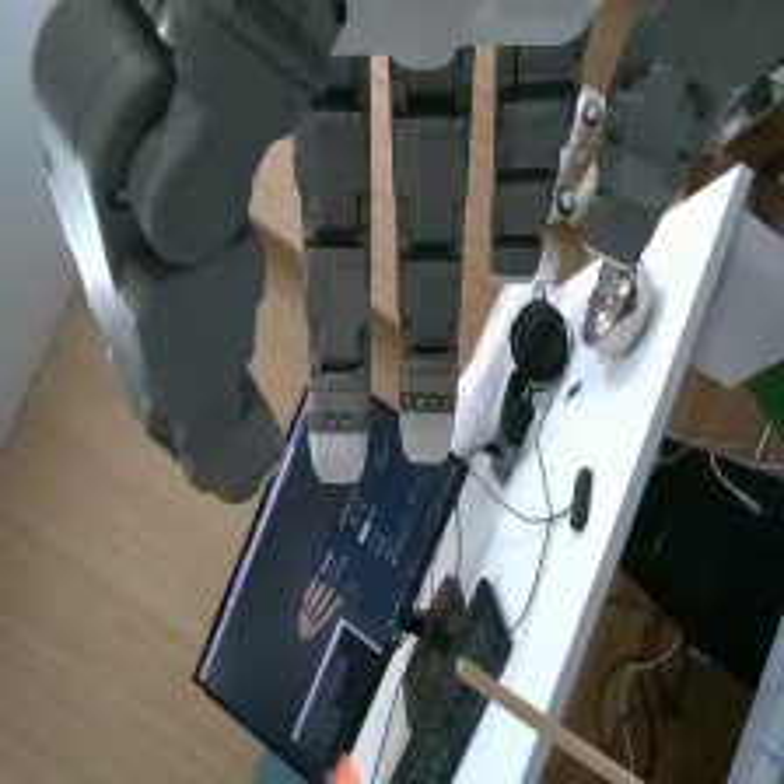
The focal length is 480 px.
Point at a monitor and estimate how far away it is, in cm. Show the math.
Position in the image: (323, 582)
Edges: (242, 550), (408, 616)
Size in pixels = √((408 - 242)² + (616 - 550)²) = 179 px
Physical size ≈ 33.0 cm
Depth = focal length · physical size / size in pixels = 480 · 33.0 / 179 = 88.5 cm
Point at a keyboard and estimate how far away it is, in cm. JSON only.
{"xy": [435, 747], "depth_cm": 71.1}
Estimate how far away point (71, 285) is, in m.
2.515
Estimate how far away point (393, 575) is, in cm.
88.1
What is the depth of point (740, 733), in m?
1.048
